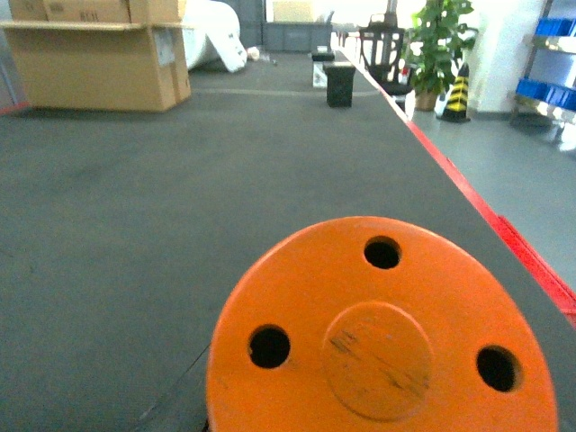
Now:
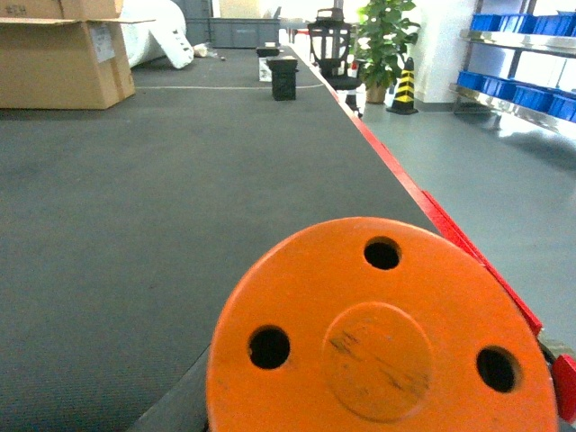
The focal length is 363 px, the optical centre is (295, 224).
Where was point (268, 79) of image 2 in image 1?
[322, 85]
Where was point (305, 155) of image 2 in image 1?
[364, 167]
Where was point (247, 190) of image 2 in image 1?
[304, 203]
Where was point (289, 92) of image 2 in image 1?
[345, 99]
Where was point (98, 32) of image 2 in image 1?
[161, 36]
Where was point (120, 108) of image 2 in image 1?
[177, 111]
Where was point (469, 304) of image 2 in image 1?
moved
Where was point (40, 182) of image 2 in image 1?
[101, 184]
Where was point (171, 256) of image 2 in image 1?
[229, 273]
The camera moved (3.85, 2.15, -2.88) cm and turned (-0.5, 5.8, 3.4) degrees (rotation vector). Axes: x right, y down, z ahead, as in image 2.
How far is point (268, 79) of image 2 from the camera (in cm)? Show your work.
Match in image 1: (322, 85)
Lens distortion: small
Corrected for the turn = (322, 85) rotated by (0.5, -5.8, -3.4) degrees = (277, 81)
Shift in x = 277 - 268 = 9 px, too small to triangulate
Depth ~ 160.1 cm
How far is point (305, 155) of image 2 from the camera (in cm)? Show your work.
Match in image 1: (364, 167)
Lens distortion: small
Corrected for the turn = (364, 167) rotated by (0.5, -5.8, -3.4) degrees = (323, 162)
Shift in x = 323 - 305 = 18 px
Pixels from centre = 323 - 295 = 28 px
Depth = (focal length * move right - pixels from centre * move ahead) / shift = (363 * 3.85 - 28 * (-2.88)) / 18 = (1397.55 - (-80.64)) / 18 = 1478.19 / 18 = 82.1 cm
